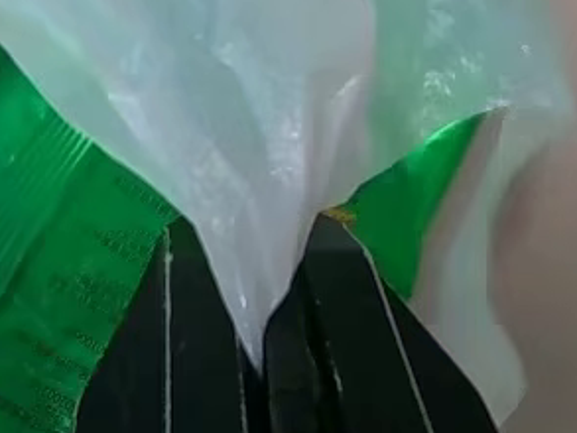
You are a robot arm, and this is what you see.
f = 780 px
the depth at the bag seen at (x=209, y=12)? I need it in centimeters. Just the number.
8.8
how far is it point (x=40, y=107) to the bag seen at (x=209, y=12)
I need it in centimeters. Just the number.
2.7
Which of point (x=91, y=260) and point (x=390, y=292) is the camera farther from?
point (x=91, y=260)
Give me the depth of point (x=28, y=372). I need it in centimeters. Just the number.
9.9
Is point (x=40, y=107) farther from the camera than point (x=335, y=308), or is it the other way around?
point (x=40, y=107)
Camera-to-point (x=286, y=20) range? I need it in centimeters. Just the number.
8.8
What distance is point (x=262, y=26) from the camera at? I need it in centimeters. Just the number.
8.7
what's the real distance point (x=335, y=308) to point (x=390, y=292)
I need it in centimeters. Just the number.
0.6
